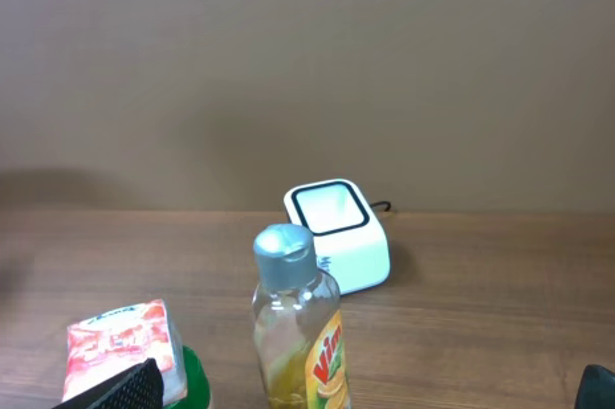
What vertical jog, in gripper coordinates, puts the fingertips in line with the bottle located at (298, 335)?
down 75 millimeters
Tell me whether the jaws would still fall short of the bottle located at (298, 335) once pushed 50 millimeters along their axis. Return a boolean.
true
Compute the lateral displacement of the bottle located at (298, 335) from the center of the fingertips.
left 38 millimeters
